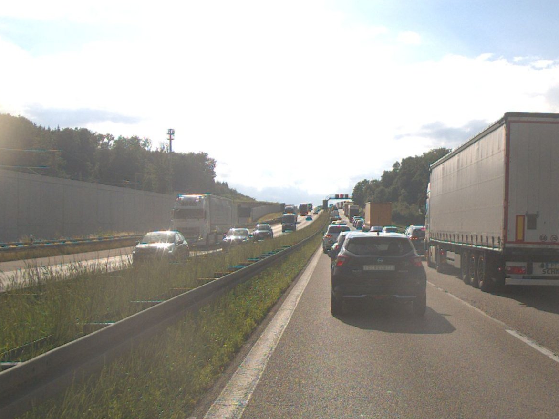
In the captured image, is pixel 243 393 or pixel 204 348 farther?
pixel 204 348

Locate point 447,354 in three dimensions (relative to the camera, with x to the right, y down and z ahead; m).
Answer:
(2.07, 1.71, 9.33)

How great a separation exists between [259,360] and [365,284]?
4.79 m

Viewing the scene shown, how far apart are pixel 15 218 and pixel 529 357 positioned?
5736 centimetres

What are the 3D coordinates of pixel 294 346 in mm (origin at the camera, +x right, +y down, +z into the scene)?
(191, 1720, 10118)

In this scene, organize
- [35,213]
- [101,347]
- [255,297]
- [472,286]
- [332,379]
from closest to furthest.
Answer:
[101,347]
[332,379]
[255,297]
[472,286]
[35,213]

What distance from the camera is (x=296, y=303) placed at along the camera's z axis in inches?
628

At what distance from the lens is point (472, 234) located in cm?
2057

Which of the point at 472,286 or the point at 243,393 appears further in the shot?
the point at 472,286

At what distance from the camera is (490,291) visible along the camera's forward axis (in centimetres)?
1900

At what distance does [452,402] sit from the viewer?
678 centimetres

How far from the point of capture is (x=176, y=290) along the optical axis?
10566 millimetres

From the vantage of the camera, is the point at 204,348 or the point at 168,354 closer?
the point at 168,354

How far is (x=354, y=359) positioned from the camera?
9.09m

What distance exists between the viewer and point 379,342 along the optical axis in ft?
34.3

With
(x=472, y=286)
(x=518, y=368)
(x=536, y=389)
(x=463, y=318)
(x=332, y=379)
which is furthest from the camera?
(x=472, y=286)

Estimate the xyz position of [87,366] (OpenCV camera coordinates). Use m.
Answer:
(-1.38, 1.08, 5.70)

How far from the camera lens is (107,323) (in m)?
6.50

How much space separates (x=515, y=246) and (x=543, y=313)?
292cm

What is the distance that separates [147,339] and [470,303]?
1012cm

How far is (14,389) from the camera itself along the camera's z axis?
434 centimetres

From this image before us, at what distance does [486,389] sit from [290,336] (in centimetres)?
414

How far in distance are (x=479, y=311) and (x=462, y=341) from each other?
417 centimetres
